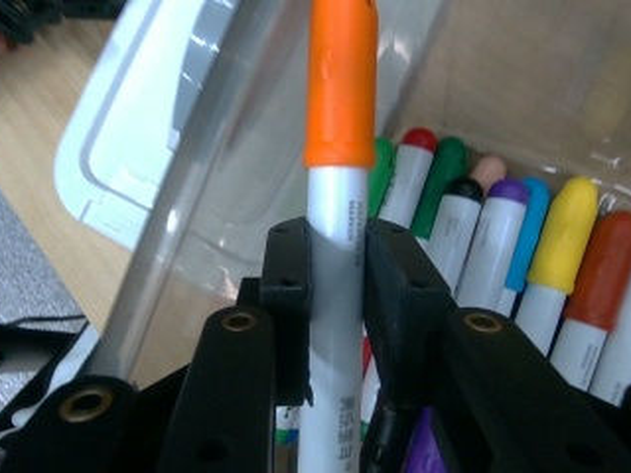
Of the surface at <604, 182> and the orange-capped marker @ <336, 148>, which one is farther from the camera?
The surface at <604, 182>.
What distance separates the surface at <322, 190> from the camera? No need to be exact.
Around 10 cm.
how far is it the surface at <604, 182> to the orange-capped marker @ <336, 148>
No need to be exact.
Around 16 cm.
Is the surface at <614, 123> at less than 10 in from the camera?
Yes.
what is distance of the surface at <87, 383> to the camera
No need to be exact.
Around 6 cm.
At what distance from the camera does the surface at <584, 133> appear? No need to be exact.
Around 20 cm.
